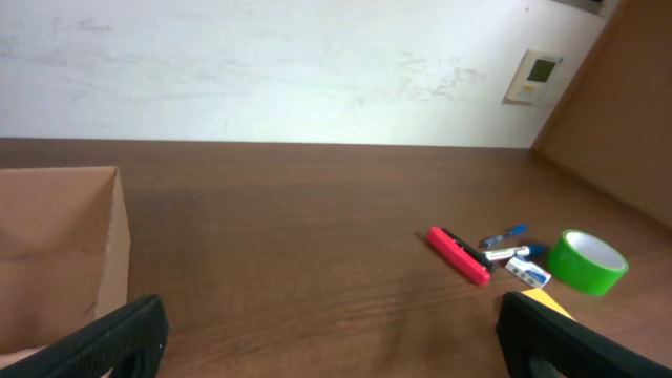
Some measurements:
For the container at column 63, row 242, what's the left/right correction for the gripper?
=> left: 11 inches
